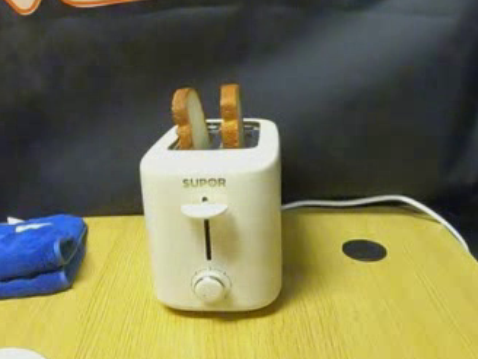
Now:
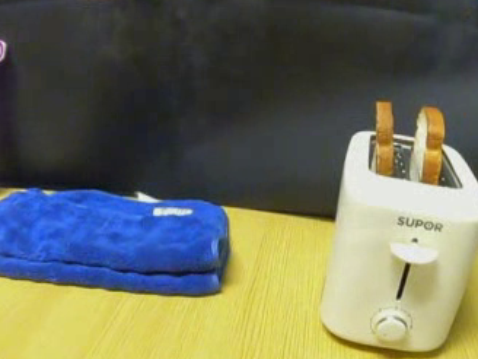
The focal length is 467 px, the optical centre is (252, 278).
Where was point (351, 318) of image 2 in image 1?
[174, 287]
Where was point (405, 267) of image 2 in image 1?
[204, 227]
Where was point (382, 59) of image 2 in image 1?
[200, 53]
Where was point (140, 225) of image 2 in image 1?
[2, 242]
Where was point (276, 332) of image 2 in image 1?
[117, 314]
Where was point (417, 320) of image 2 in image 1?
[234, 277]
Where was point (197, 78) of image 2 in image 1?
[37, 101]
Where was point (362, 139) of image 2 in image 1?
[178, 128]
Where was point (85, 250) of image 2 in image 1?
out of view
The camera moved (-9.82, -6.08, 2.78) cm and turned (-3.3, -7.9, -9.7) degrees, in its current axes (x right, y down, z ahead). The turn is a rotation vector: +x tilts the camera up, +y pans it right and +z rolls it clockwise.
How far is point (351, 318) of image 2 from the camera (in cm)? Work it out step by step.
Same point in image 1: (174, 287)
Lens distortion: too large to triangulate
Estimated depth ~ 40.6 cm
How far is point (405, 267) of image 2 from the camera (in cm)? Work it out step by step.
Same point in image 1: (204, 227)
Lens distortion: too large to triangulate
Estimated depth ~ 36.0 cm
